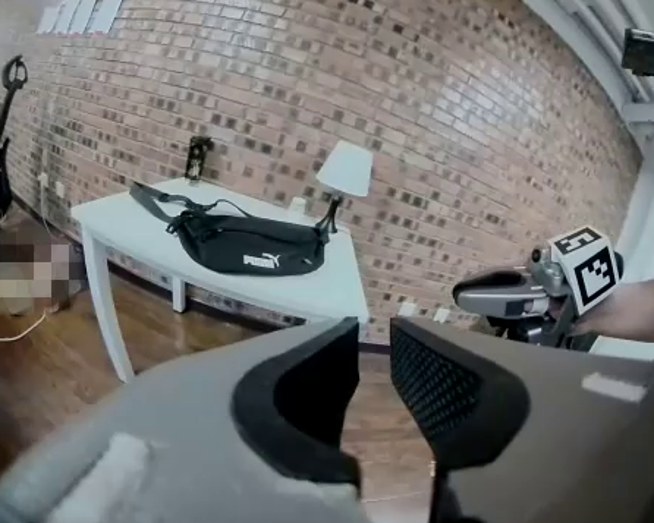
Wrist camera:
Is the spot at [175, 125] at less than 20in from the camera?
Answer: no
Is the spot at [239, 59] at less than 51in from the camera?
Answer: yes
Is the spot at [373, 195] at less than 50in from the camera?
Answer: yes
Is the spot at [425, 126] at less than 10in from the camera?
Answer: no
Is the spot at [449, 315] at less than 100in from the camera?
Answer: yes
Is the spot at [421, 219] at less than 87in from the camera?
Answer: yes
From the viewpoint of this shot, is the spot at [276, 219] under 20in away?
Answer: no
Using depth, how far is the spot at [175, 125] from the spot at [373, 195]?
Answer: 39.1in
